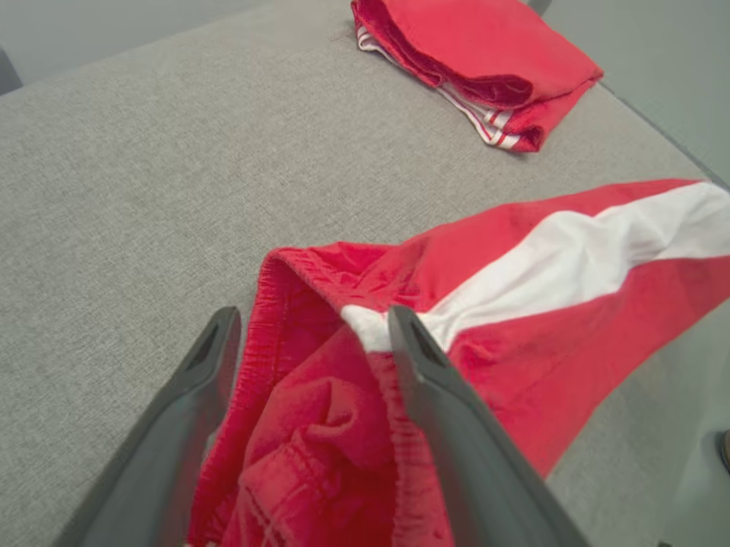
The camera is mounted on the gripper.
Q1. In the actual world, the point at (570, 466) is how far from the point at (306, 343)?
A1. 15.7 cm

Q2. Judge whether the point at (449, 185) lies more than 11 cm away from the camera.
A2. Yes

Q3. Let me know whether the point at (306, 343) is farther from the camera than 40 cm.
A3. No

